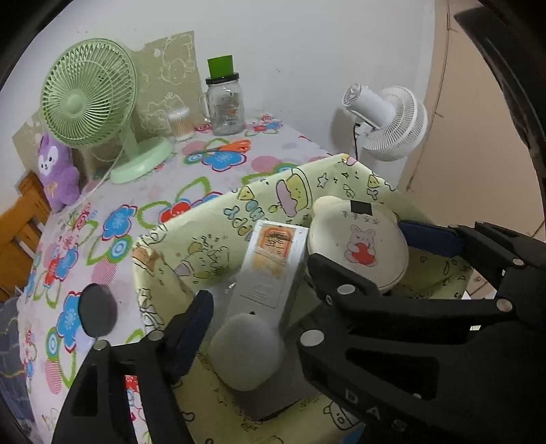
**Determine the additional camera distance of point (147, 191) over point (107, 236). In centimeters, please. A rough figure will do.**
Around 6 centimetres

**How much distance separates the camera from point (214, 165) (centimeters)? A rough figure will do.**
Around 35 centimetres

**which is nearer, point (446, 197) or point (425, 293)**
Point (425, 293)

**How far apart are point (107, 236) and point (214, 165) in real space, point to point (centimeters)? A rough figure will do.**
Around 22 centimetres

